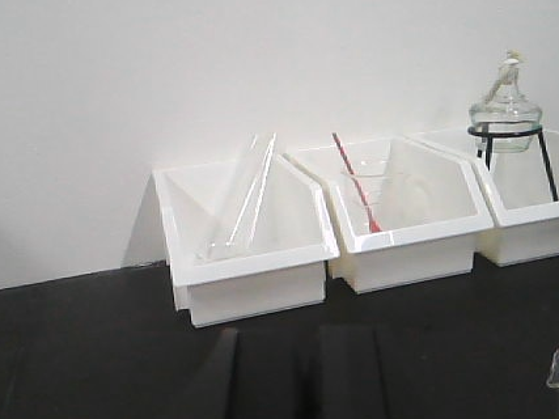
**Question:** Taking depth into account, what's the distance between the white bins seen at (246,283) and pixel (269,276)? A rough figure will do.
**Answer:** 2 centimeters

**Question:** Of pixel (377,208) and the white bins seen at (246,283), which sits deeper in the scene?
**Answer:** pixel (377,208)

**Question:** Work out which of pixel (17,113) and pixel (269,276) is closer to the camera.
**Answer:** pixel (269,276)

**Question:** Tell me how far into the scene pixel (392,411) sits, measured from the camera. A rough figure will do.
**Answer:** 9 centimeters

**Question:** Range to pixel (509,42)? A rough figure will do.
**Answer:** 83 centimeters

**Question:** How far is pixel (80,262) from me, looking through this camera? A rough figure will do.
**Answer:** 78 centimeters

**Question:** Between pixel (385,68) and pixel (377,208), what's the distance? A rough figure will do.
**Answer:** 18 centimeters

